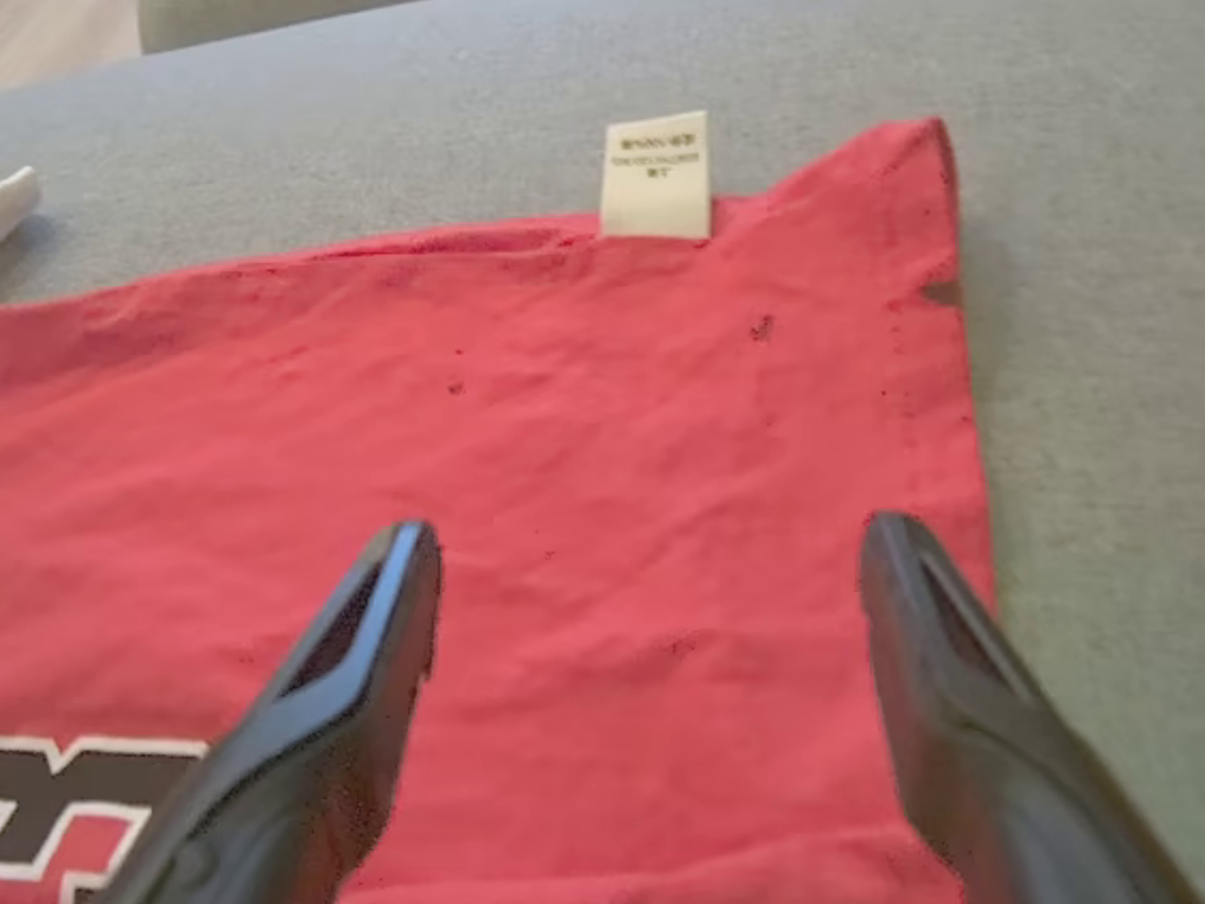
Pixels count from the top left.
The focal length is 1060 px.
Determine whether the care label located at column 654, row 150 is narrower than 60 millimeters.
yep
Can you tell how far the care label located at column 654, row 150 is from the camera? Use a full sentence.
In camera coordinates, the care label located at column 654, row 150 has a depth of 25.8 centimeters.
